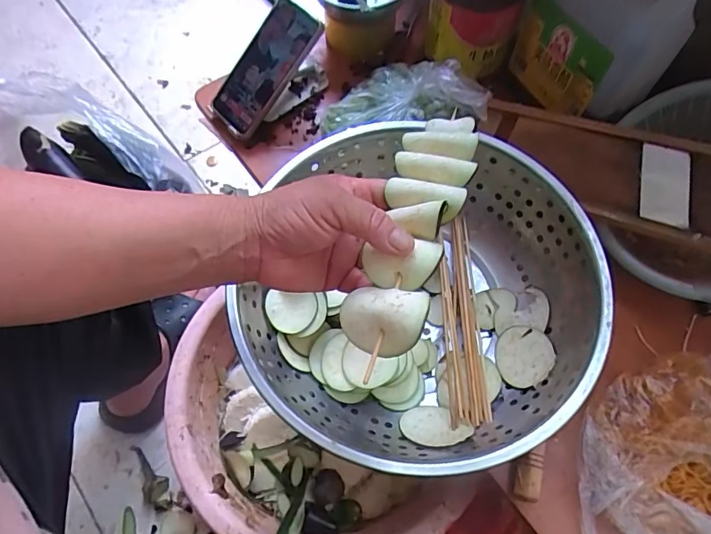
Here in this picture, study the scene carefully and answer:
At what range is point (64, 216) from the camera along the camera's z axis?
271 millimetres

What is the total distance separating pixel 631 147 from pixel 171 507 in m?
0.717

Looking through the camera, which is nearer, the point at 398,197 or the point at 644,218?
the point at 398,197

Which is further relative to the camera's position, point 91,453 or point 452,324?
point 91,453

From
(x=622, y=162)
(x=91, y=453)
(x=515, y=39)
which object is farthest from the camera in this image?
(x=91, y=453)

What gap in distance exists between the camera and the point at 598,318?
41.7 cm

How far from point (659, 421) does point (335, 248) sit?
1.124 ft

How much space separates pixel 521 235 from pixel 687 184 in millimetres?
159

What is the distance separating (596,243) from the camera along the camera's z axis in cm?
44.3

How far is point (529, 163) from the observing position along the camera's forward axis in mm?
489

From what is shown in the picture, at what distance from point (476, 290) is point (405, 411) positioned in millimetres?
155

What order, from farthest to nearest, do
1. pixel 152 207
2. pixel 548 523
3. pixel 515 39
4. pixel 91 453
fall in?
pixel 91 453 > pixel 515 39 > pixel 548 523 > pixel 152 207

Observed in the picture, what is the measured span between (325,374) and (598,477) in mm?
262

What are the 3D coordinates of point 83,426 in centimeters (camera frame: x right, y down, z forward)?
(-38.9, 22.7, 69.2)

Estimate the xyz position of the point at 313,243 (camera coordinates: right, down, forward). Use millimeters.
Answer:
(-27, -15, 308)

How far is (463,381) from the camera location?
473 mm

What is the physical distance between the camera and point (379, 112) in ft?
1.942

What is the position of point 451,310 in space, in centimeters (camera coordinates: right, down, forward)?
(10.2, 4.7, 51.7)

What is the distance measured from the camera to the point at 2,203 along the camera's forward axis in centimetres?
26.3

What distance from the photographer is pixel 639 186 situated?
0.485 m

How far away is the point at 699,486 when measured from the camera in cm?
42.7

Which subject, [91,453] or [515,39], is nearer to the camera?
[515,39]

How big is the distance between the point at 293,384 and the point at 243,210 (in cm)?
20.1
